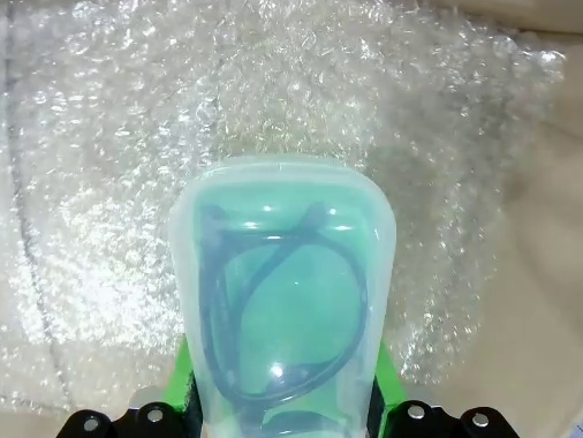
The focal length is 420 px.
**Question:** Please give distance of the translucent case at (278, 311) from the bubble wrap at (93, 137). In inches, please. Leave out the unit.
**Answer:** 4.4

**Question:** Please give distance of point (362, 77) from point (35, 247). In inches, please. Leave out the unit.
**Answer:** 6.7

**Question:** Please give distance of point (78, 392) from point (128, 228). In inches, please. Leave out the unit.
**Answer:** 5.0

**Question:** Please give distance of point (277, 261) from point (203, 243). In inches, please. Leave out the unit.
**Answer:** 0.8

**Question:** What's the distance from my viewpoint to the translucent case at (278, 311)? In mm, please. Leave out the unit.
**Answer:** 107

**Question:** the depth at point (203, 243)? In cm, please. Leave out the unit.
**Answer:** 10.4

